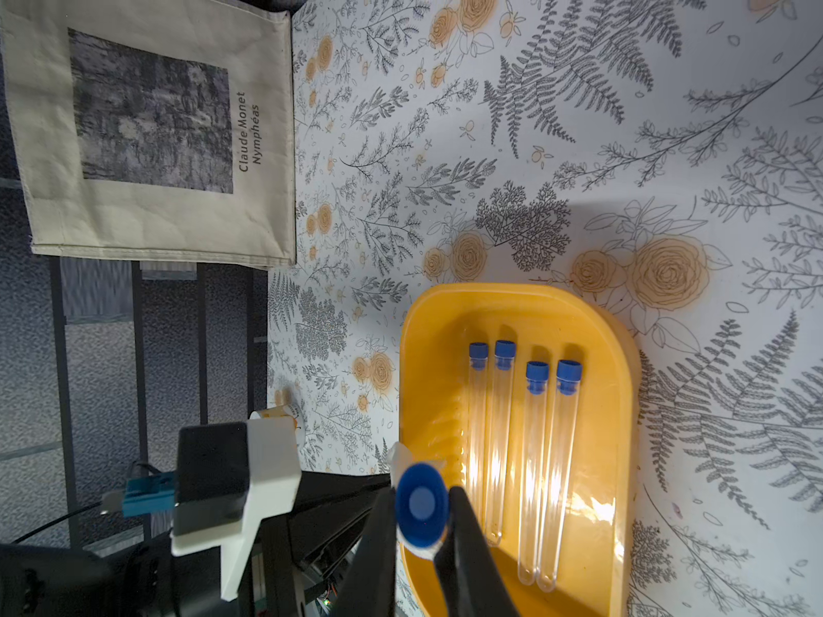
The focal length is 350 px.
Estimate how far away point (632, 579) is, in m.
0.224
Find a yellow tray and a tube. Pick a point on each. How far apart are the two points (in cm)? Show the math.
Yellow tray: at (537, 315), depth ≈ 25.6 cm
Tube: at (537, 371), depth ≈ 24.5 cm
Gap in the image plane ≈ 3.7 cm
Depth gap = 25.6 - 24.5 = 1.1 cm
Total distance = √(gap in the image plane² + depth gap²) = √(3.7² + 1.1²) = 3.9 cm
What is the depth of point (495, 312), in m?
0.280
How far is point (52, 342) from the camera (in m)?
0.517
